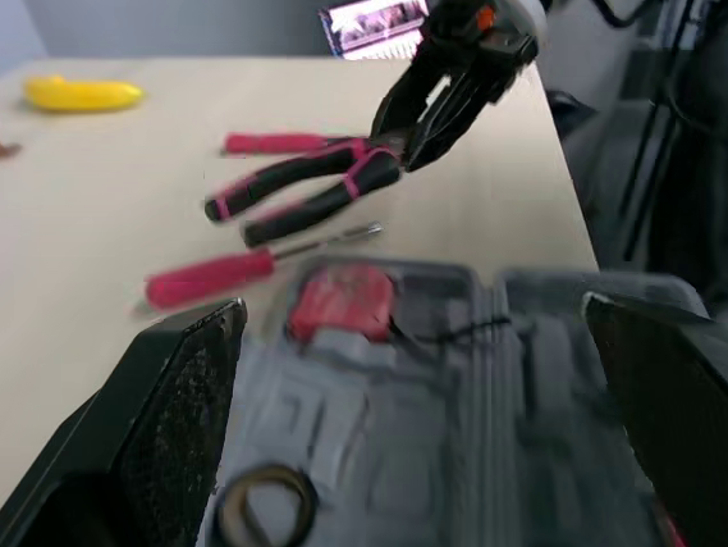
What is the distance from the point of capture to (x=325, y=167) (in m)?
0.291

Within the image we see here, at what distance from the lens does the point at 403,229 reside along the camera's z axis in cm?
39.0

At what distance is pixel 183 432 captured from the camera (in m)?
0.070

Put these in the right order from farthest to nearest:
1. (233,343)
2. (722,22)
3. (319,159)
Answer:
(722,22) > (319,159) > (233,343)

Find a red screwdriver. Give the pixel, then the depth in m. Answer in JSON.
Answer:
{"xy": [209, 278], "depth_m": 0.334}

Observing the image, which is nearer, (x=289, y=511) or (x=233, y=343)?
(x=233, y=343)

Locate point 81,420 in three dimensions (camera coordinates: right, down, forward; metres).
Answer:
(-0.034, 0.018, 0.061)

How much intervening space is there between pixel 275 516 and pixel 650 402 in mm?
182

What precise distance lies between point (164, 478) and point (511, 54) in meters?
0.263

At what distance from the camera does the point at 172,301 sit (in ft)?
1.081

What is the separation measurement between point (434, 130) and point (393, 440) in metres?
0.163

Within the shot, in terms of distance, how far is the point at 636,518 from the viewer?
0.202 metres

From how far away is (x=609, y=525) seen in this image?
203mm

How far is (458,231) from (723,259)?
736 mm

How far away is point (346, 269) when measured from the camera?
0.324 metres

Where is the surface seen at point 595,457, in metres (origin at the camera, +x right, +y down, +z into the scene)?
(0.104, 0.082, 0.224)

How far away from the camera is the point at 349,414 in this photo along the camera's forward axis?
0.254m
